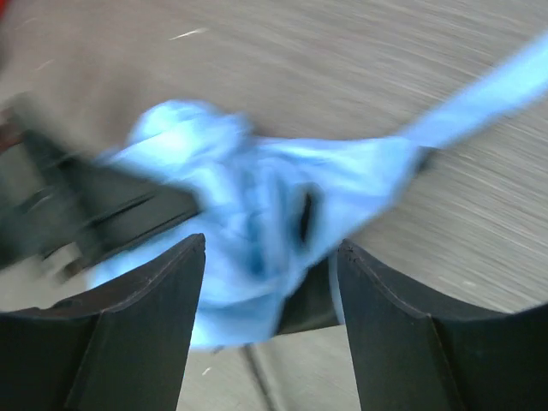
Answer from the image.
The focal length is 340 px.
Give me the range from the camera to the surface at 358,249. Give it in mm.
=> It's roughly 129 millimeters from the lens.
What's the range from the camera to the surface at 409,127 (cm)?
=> I'd estimate 25 centimeters.
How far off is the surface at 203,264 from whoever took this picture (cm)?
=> About 15 centimeters from the camera.
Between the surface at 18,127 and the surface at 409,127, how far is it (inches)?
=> roughly 10 inches
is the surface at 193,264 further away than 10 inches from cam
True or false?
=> False.
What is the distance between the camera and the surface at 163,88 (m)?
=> It's about 0.30 meters away.
